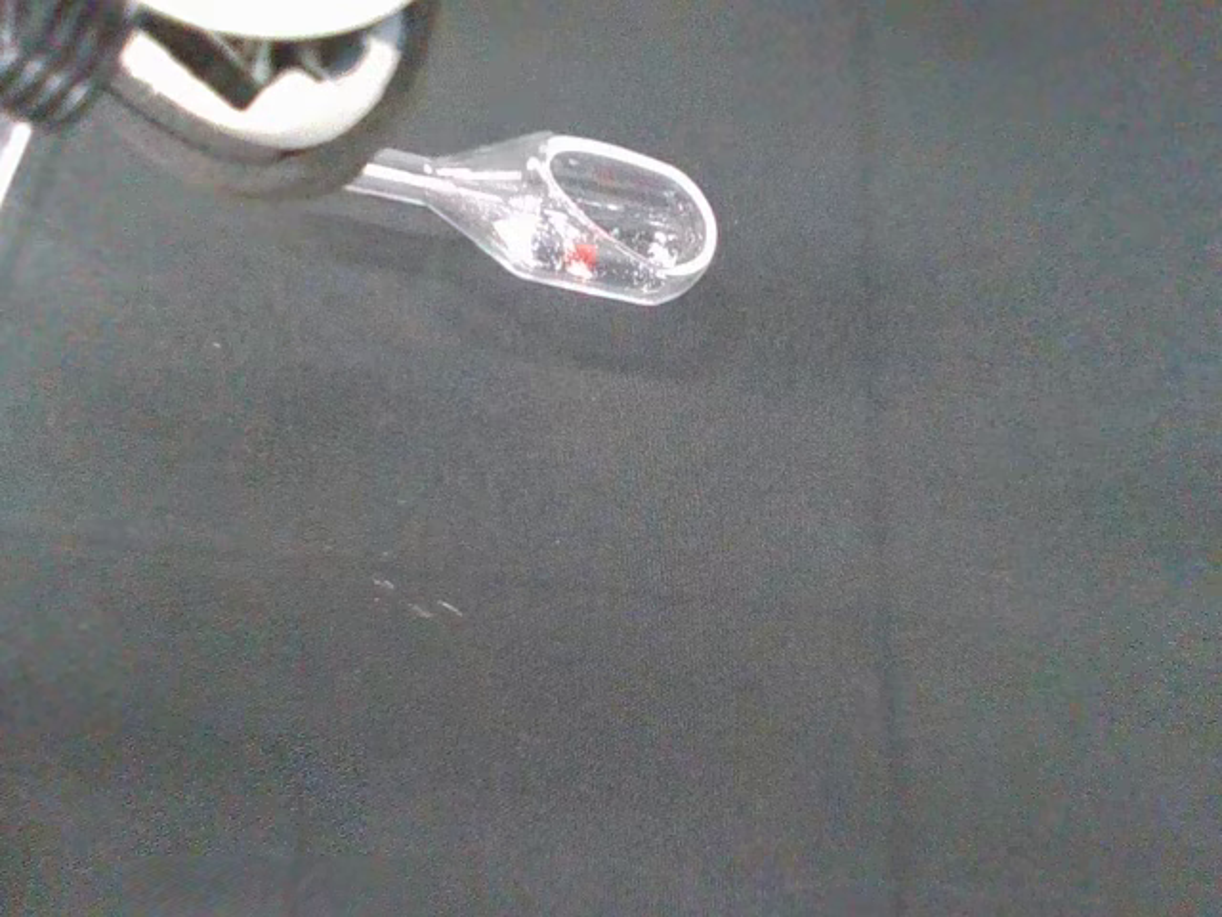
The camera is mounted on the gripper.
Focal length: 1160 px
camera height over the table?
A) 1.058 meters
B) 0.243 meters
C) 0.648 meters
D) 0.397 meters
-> B)
